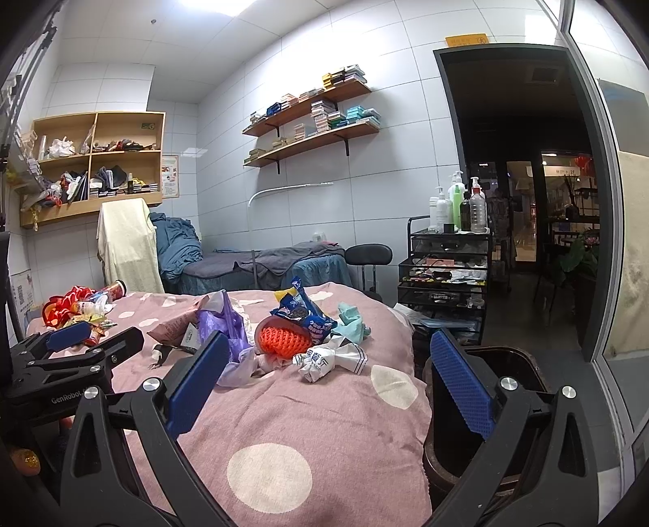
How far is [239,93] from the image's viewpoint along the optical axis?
2176 millimetres

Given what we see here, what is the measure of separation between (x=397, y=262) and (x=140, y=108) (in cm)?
274.7

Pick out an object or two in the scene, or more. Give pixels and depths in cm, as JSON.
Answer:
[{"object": "white wrapper", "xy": [329, 359], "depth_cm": 27.9}, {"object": "black trolley", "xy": [446, 264], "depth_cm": 82.8}, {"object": "black bin", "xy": [514, 365], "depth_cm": 34.2}]

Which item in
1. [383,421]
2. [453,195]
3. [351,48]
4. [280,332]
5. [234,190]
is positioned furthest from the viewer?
[234,190]

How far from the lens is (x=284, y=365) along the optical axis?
0.330 metres

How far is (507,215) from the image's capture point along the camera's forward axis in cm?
260.2

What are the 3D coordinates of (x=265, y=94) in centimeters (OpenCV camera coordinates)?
(-60.9, -160.8, 194.4)

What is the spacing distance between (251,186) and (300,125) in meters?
0.902

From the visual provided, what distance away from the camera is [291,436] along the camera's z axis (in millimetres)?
183

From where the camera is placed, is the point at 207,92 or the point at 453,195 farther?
the point at 207,92

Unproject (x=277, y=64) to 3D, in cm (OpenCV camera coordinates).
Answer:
(-49.3, -189.8, 179.5)

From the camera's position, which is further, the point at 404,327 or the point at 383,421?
the point at 404,327

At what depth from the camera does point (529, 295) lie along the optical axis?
7.379ft

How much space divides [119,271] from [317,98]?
5.988 ft

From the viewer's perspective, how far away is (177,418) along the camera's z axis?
6.2cm

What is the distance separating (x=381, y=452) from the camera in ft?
0.576

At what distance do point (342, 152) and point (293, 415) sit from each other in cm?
168.2

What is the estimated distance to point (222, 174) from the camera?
252.3cm
